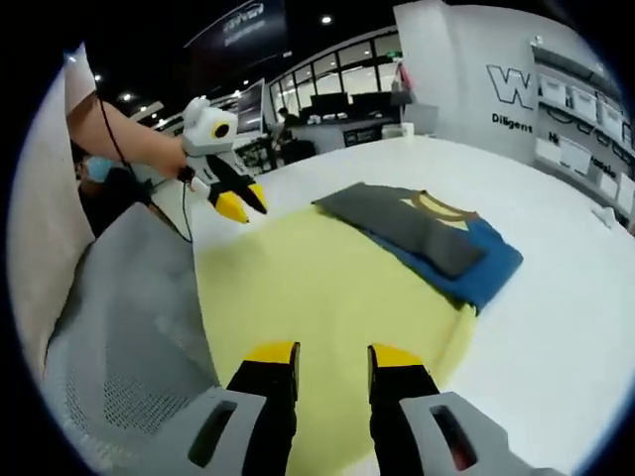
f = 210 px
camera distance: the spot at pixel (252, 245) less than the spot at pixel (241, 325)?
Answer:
Nope
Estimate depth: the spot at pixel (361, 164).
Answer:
That's 60.6 centimeters.
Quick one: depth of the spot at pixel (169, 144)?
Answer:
I'd say 22.7 centimeters.
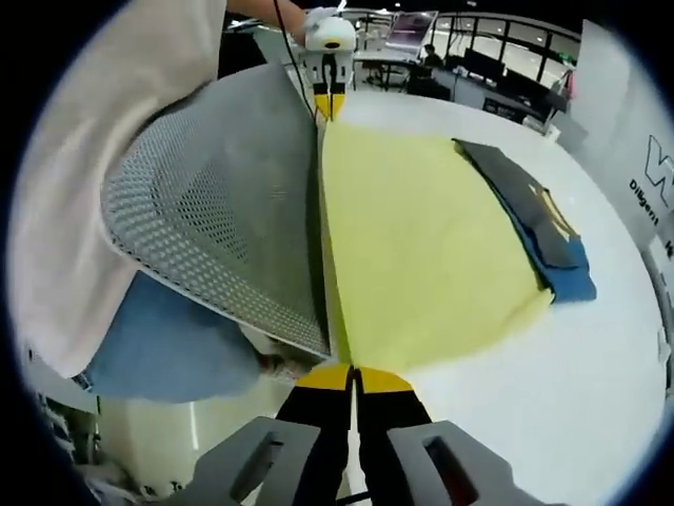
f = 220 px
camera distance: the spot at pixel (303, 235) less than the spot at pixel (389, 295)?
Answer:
Nope
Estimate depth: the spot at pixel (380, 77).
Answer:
That's 293.9 centimeters.
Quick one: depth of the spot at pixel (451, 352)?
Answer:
I'd say 15.6 centimeters.
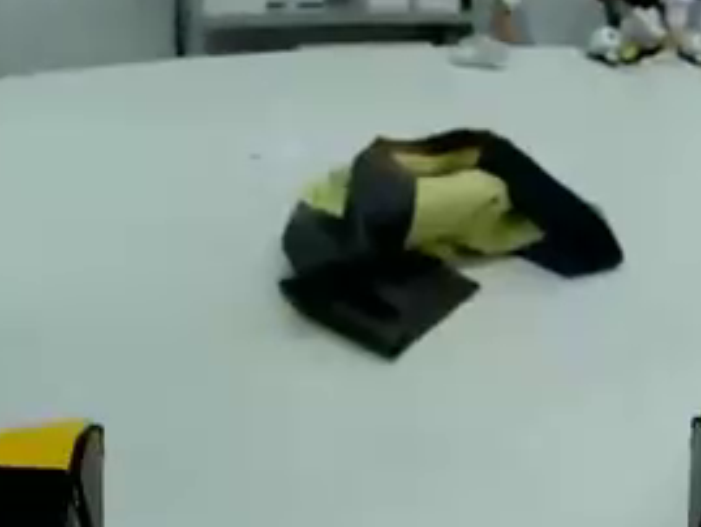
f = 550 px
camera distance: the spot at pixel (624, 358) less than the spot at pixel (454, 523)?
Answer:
Nope
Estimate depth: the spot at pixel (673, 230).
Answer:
That's 47.2 centimeters.
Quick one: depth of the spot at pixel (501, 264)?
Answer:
I'd say 42.0 centimeters.
